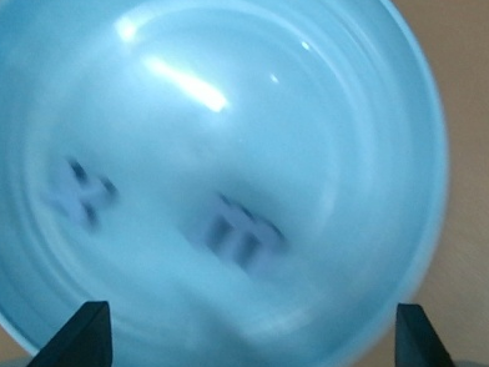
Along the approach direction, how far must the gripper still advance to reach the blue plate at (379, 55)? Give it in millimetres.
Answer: 46 millimetres
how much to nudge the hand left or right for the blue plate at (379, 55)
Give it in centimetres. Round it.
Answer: right 5 centimetres
